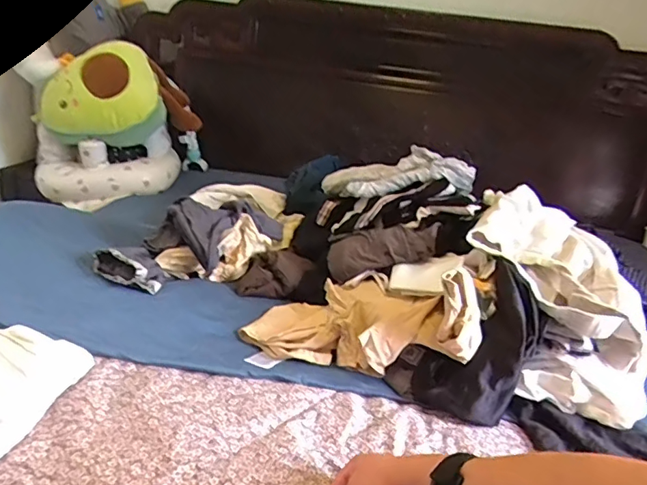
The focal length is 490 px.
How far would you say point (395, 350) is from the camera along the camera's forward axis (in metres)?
0.737

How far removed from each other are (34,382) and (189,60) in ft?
4.801

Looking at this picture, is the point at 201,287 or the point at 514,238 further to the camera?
the point at 201,287

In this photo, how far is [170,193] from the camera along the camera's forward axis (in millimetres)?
1616

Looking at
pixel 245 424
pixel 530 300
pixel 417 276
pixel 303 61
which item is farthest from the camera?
pixel 303 61

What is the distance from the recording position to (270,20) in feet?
5.508

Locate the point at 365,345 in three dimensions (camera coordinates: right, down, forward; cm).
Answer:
(6.3, 15.5, 73.3)

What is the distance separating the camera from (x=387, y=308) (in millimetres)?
786

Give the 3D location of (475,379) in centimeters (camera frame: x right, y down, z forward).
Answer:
(21.8, 19.7, 71.1)

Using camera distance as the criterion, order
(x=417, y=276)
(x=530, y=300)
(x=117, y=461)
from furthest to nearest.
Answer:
(x=417, y=276) > (x=530, y=300) > (x=117, y=461)

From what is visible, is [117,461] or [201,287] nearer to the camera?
[117,461]

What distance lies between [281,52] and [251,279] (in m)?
1.070

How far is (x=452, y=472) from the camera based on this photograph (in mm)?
459

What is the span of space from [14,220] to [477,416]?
0.959 meters

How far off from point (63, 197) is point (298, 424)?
3.833 feet

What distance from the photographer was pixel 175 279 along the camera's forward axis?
0.943 meters

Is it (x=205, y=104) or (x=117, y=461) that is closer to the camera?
(x=117, y=461)

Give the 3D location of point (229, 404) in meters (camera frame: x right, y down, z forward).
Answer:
(-0.132, 0.228, 0.686)

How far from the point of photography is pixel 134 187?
1506mm

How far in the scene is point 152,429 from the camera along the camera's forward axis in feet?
2.029

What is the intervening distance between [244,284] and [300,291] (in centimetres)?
11.0

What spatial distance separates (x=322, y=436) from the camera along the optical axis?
66.4 cm

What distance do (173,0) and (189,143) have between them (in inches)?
19.45
